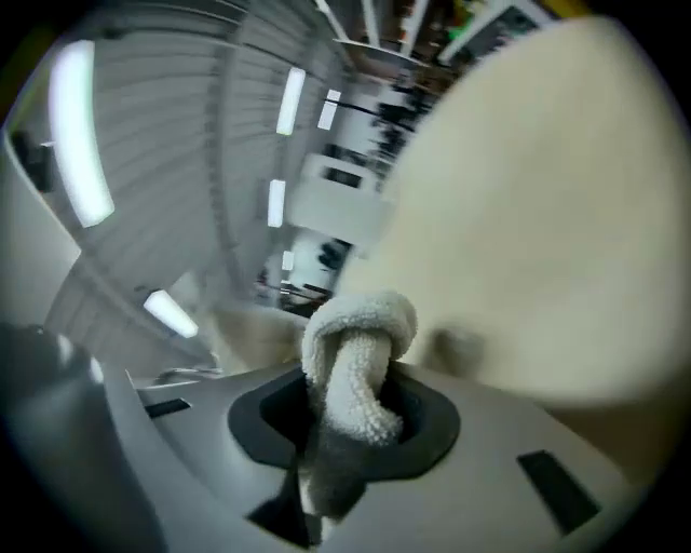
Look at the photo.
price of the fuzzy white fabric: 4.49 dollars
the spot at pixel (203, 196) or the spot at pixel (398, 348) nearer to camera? The spot at pixel (398, 348)
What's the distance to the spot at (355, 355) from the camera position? 7.2 centimetres
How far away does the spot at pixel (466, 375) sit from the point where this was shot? 8.2 centimetres
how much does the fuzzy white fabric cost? 4.49 dollars
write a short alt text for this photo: tilted wrist-camera view of a workspace with bright ceiling lights
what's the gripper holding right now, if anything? it's holding a folded bit of white, fuzzy fabric that looks like a towel.
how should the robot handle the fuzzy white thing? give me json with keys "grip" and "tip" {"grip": "gentle but firm pinch", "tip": "move slowly so it doesn't slip or snag"}
